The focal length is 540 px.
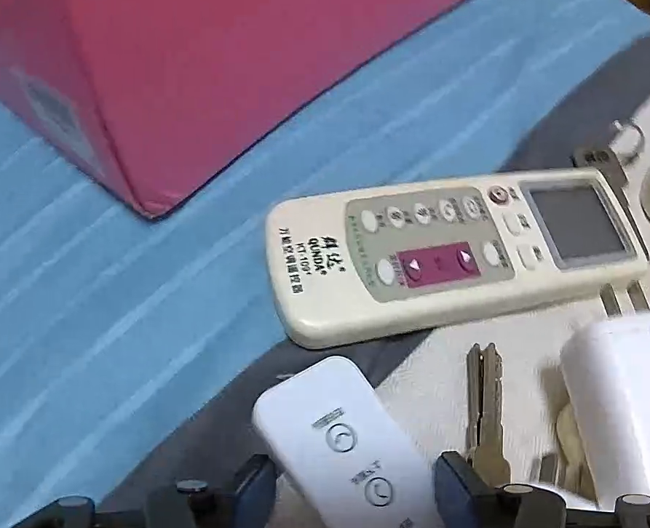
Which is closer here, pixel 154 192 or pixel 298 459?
pixel 298 459

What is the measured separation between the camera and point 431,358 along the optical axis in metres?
0.175

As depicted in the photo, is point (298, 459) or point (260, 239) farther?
point (260, 239)

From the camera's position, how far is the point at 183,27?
148 millimetres

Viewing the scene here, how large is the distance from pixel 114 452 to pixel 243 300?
2.62 inches

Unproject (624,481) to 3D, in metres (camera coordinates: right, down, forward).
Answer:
(0.080, 0.056, 0.120)

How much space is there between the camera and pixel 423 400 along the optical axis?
167 millimetres

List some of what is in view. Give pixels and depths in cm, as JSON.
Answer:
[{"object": "small white remote", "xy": [364, 489], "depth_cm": 14.0}]

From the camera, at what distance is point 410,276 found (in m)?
0.171

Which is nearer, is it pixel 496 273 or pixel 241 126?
pixel 496 273

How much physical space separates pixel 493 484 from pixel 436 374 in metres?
0.041

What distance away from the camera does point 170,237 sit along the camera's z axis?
0.645 feet

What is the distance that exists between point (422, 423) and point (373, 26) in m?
0.171

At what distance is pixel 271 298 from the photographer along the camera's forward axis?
0.601 ft

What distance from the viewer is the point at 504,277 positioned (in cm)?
17.3

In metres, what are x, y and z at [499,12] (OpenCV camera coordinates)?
(0.097, -0.150, 0.281)

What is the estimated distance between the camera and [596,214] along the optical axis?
0.630 feet

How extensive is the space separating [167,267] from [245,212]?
3.5 centimetres
